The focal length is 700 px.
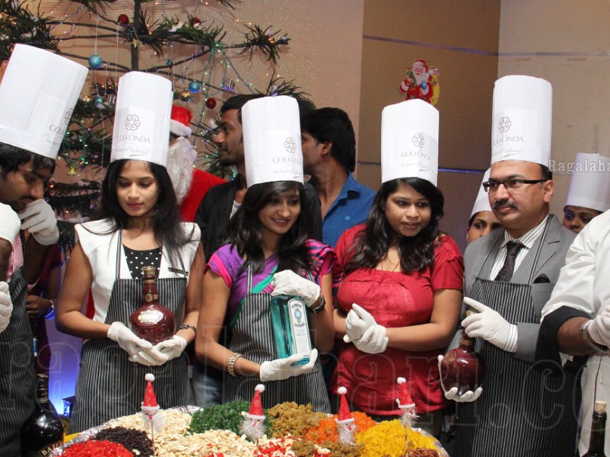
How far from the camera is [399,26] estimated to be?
203 inches

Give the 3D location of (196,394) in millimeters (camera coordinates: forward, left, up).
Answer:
(2687, 417, -639)

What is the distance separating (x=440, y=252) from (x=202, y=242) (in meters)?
0.91

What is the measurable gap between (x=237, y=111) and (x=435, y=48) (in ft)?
7.06

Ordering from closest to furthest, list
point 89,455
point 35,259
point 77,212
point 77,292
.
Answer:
point 89,455 → point 77,292 → point 35,259 → point 77,212

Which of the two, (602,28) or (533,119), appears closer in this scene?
(533,119)

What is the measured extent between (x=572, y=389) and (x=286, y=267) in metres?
1.08

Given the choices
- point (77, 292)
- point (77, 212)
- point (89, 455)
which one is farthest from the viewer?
point (77, 212)

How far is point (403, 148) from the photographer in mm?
2708

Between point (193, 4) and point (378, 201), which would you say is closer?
point (378, 201)

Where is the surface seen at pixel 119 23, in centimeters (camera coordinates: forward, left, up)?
(441, 114, 126)

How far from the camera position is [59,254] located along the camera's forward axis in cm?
353

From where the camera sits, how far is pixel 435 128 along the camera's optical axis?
9.21ft

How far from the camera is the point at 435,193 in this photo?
2.66 metres

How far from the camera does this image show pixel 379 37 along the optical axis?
512cm

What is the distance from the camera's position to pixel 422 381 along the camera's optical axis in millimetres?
2532

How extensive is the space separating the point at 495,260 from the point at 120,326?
134 cm

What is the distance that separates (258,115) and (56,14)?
2.56 m

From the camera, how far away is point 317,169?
367cm

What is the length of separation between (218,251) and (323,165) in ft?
4.00

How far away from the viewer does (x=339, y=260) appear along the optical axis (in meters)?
2.78

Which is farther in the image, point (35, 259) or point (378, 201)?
point (35, 259)

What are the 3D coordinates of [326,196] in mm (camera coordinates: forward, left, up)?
(3666, -116, 165)
